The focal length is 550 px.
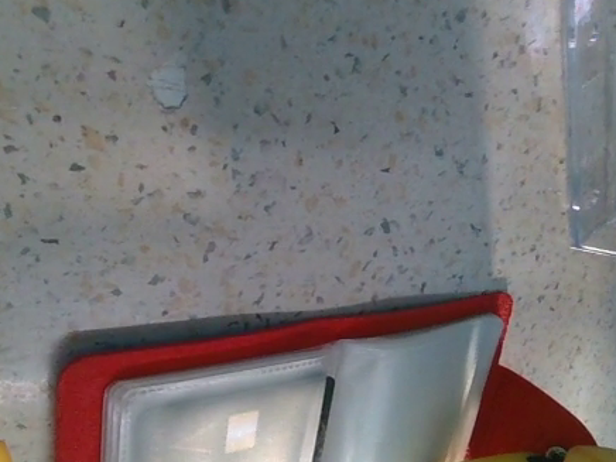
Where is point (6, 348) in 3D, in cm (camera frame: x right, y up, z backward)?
(-6.0, -2.3, -10.4)

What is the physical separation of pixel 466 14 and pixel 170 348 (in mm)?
115

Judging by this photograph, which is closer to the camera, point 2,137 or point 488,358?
point 2,137

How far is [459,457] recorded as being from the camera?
209 mm

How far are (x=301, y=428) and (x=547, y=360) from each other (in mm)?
138

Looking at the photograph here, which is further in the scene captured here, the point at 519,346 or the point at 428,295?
the point at 519,346

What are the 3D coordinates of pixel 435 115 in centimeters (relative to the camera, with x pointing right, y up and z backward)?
(3.5, 3.1, -15.5)

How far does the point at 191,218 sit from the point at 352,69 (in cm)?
5.2

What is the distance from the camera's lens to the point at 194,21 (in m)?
0.11

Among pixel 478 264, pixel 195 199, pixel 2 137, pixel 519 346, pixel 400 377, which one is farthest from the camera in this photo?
pixel 519 346

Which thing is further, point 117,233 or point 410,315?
point 410,315

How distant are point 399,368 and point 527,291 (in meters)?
0.08

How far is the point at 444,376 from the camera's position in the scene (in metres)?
0.18

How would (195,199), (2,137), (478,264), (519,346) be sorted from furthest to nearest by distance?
(519,346), (478,264), (195,199), (2,137)

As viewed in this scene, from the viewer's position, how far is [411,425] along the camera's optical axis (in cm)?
17.8

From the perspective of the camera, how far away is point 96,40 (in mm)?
99

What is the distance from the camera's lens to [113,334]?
116mm

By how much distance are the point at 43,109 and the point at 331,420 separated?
109 mm

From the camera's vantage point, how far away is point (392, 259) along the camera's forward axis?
16.2 centimetres

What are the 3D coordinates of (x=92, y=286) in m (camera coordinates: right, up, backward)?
(-0.045, -0.011, -0.111)

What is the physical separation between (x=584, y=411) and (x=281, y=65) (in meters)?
0.25

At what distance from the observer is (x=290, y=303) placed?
0.14m

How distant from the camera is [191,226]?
121mm
